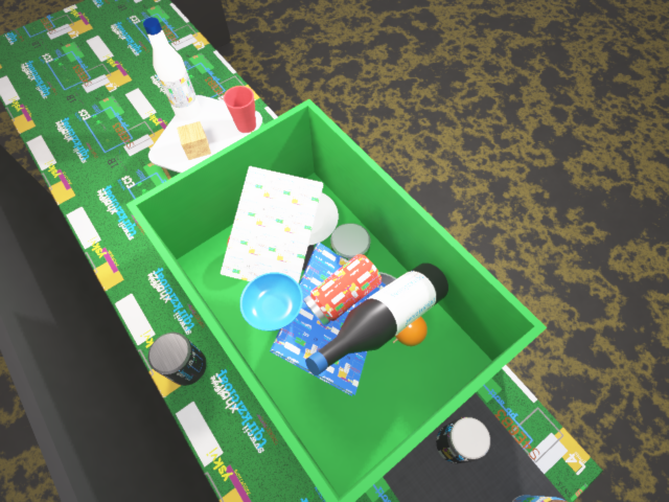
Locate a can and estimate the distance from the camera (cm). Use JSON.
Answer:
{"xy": [177, 359], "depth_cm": 77.2}

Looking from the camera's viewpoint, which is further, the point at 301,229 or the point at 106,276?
the point at 106,276

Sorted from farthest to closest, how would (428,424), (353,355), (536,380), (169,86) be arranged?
(536,380) > (169,86) > (353,355) > (428,424)

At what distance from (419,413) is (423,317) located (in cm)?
18.6

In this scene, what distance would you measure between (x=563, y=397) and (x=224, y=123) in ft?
4.70

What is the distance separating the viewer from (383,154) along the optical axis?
6.811 feet

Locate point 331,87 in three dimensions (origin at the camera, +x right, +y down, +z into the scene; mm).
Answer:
(-13, -830, 2277)

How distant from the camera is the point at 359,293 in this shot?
0.75 metres

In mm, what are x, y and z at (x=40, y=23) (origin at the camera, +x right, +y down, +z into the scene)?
(-889, -687, 1357)

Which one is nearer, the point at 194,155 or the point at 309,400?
the point at 309,400

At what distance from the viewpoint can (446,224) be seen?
1899 mm

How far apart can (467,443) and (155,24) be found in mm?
923

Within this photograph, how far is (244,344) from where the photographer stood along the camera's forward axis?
89.1 cm

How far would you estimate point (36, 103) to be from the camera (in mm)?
1206

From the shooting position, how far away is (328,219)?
3.299ft

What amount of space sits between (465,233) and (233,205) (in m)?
1.19

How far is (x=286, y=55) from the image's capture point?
2388 mm

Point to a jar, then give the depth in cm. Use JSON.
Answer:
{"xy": [463, 440], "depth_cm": 69.2}

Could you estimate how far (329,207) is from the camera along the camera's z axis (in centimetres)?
101.6

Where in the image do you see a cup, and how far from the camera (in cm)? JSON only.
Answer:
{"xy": [241, 114], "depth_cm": 96.5}
